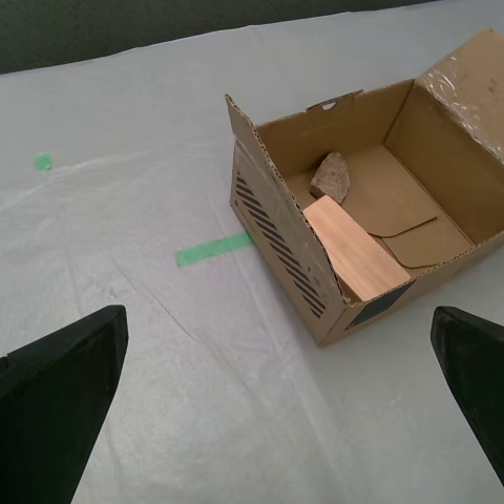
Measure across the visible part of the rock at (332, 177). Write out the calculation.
Actual size: about 4.0 cm
Endpoints: (317, 170), (348, 185)
Apparent size = sqrt((348 - 317)^2 + (185 - 170)^2) = 34 px
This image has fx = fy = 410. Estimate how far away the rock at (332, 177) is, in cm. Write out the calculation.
Depth = focal length * actual size / apparent size = 410 * 4.0 / 34 = 48.2 cm
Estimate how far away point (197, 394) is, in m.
0.373
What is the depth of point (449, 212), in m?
0.484
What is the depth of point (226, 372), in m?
0.384
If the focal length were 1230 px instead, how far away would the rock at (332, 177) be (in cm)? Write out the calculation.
Depth = focal length * actual size / apparent size = 1230 * 4.0 / 34 = 144.7 cm
